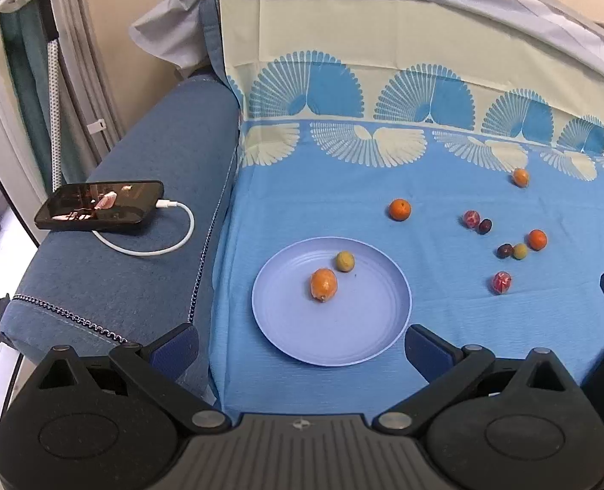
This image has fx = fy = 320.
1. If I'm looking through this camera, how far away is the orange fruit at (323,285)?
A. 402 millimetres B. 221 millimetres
A.
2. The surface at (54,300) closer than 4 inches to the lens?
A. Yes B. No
B.
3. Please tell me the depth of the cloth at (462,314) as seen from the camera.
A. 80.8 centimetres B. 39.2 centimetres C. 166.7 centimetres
B.
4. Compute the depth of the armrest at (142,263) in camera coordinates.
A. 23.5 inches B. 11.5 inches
B.
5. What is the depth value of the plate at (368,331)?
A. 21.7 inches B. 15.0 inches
B.
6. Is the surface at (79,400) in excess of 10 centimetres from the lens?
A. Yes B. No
B.
